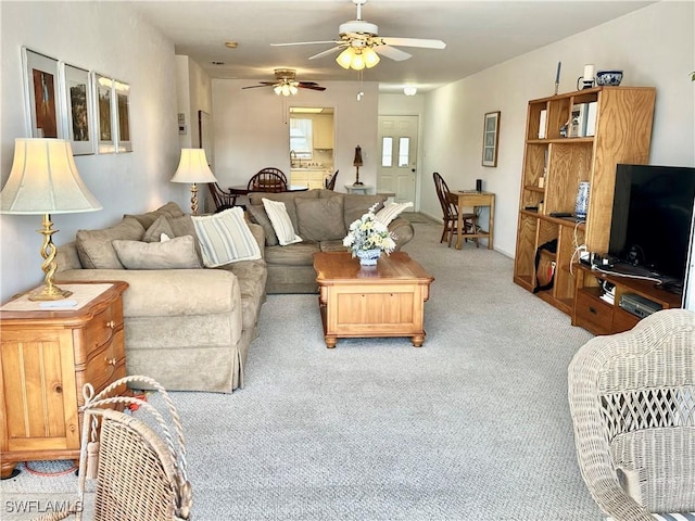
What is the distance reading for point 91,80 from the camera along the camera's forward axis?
373 cm

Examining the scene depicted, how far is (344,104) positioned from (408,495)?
8.45 m

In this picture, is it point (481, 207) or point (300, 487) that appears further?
point (481, 207)

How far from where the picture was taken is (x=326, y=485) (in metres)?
2.26

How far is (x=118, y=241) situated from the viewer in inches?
124

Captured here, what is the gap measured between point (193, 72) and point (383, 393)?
5893 millimetres

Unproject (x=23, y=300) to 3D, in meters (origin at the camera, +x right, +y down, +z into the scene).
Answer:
(-1.45, 0.18, 2.48)

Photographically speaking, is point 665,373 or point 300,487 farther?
point 300,487

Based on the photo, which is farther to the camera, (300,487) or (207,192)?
(207,192)

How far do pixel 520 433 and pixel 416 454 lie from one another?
1.88 feet

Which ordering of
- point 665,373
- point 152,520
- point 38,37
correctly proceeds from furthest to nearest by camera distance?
point 38,37, point 665,373, point 152,520

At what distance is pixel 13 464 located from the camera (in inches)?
91.2

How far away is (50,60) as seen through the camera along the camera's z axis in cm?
312

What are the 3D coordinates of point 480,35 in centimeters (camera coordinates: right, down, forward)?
(132, -223, 548)

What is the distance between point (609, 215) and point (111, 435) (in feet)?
13.6

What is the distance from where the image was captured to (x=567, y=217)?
488 cm

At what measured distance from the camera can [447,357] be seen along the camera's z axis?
146 inches

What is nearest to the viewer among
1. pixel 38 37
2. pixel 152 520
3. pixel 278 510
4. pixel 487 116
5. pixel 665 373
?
pixel 152 520

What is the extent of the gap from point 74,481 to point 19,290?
106cm

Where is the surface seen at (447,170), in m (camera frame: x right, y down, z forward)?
(1.84, -1.64, 10.14)

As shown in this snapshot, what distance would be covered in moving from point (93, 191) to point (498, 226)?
215 inches

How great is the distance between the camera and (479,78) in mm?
8391

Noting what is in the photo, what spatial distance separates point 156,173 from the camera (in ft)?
17.9
